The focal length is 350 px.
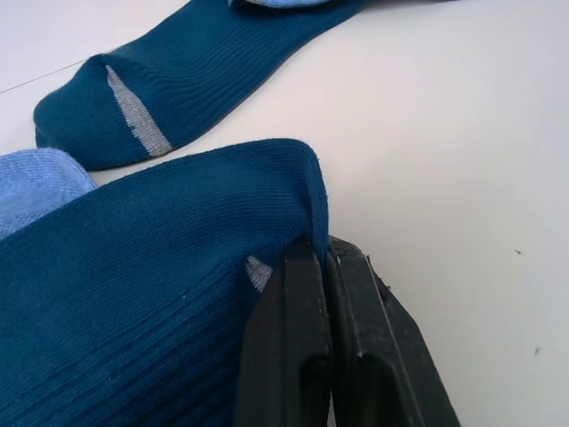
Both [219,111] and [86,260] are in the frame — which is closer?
[86,260]

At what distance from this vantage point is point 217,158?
11.2 centimetres

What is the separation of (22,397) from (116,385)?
0.067 feet

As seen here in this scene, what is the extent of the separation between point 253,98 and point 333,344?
0.117 m

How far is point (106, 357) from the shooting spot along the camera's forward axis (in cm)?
8.1

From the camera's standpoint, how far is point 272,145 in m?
0.107

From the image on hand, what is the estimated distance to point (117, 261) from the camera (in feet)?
0.313

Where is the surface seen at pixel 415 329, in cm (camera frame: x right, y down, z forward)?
(2.3, 2.1, 6.2)

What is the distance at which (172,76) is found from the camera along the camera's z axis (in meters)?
0.148

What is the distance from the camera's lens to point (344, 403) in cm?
6.2

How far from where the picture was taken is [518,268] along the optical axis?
9.6 cm

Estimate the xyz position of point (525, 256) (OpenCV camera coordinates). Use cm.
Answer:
(6.8, 1.2, 9.8)

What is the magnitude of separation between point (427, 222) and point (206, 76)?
0.369ft

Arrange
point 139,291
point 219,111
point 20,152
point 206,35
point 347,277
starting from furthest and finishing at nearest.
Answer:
point 206,35
point 219,111
point 20,152
point 139,291
point 347,277

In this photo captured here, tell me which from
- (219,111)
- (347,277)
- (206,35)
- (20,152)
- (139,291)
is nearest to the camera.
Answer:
(347,277)

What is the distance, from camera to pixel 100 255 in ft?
0.316

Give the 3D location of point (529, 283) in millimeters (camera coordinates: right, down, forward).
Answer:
(66, 19, 94)

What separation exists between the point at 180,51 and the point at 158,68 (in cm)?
2.7

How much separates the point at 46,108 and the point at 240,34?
0.314 feet

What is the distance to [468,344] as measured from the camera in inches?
3.29

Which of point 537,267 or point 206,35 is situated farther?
point 206,35

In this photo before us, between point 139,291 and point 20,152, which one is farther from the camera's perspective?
point 20,152
